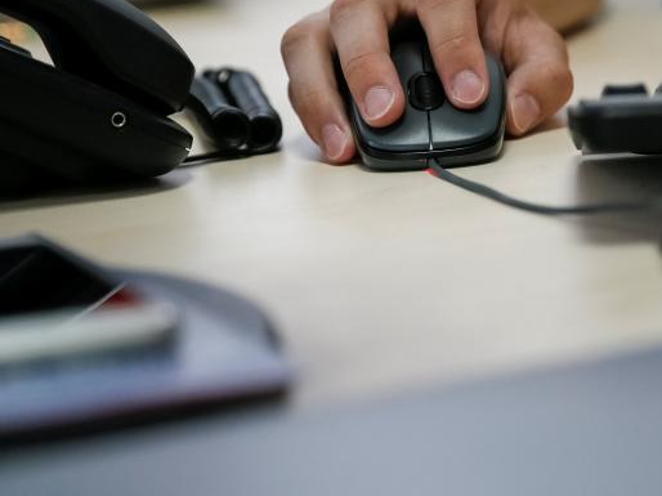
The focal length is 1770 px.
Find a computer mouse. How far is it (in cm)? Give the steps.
Pixel: (430, 116)
Edge pixels: (350, 119), (505, 114)
Size in pixels = √((505 − 350)² + (119 − 114)²) = 155 px
True size ≈ 5.5 cm
Distance = focal length × true size ÷ size in pixels = 1770 × 5.5 ÷ 155 = 62.8 cm
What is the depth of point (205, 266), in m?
0.549
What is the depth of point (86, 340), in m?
0.463
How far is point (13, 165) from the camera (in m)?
0.620
